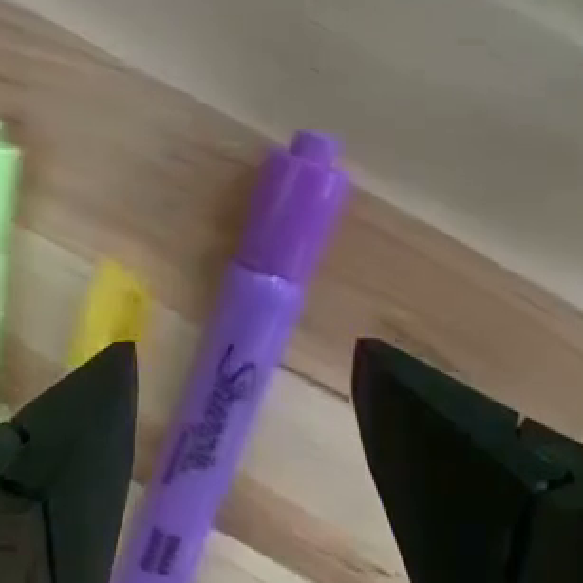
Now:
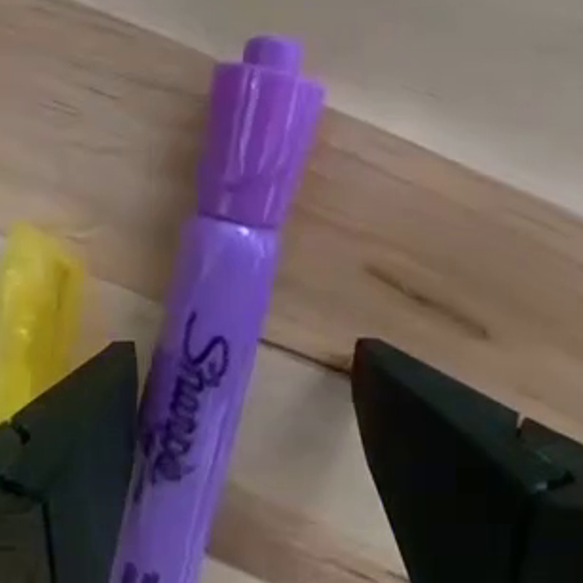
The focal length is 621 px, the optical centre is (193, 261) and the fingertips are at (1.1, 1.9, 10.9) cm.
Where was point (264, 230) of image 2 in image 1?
[291, 282]
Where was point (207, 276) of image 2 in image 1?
[242, 313]
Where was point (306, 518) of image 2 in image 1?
[309, 514]
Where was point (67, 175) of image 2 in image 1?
[145, 220]
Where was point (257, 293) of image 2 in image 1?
[281, 329]
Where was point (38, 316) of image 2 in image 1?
[111, 331]
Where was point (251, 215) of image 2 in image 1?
[281, 269]
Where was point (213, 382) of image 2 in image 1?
[241, 396]
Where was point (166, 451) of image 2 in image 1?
[195, 445]
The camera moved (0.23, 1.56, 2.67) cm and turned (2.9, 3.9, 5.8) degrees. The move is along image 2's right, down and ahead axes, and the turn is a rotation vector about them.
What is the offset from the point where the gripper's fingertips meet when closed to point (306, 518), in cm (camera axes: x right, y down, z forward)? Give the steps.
Same point in image 1: (309, 514)
Lens distortion: small
Corrected for the turn = (309, 514) rotated by (-2.9, -3.9, -5.8) degrees = (295, 537)
Shift in y = 537 - 518 = 19 px
Pixels from centre = 537 - 261 = 276 px
Depth = (focal length * move down - pixels from centre * move ahead) / shift = (621 * 1.56 - 276 * 2.67) / 19 = (968.76 - 736.92) / 19 = 231.84 / 19 = 12.2 cm
Right of the camera = (x - centre x) * depth / focal length = (306 - 193) * 12.2 / 621 = 2.2 cm
Down from the camera = (y - centre y) * depth / focal length = (518 - 261) * 12.2 / 621 = 5.0 cm
From the fingertips = (right, down, depth) - fingertips = (2.2, 5.0, 12.2) - (1.1, 1.9, 10.9) = (1.1, 3.1, 1.3) cm
Between the fingers? no
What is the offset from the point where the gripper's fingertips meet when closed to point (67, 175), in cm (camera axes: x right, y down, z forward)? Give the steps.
Same point in image 1: (145, 220)
Lens distortion: small
Corrected for the turn = (145, 220) rotated by (-2.9, -3.9, -5.8) degrees = (100, 258)
Shift in y = 258 - 175 = 83 px
Pixels from centre = 258 - 261 = -3 px
Depth = (focal length * move down - pixels from centre * move ahead) / shift = (621 * 1.56 - (-3) * 2.67) / 83 = (968.76 - (-8.01)) / 83 = 976.77 / 83 = 11.8 cm
Right of the camera = (x - centre x) * depth / focal length = (67 - 193) * 11.8 / 621 = -2.4 cm
Down from the camera = (y - centre y) * depth / focal length = (175 - 261) * 11.8 / 621 = -1.6 cm
From the fingertips = (right, down, depth) - fingertips = (-2.4, -1.6, 11.8) - (1.1, 1.9, 10.9) = (-3.5, -3.5, 0.9) cm
Between the fingers? no
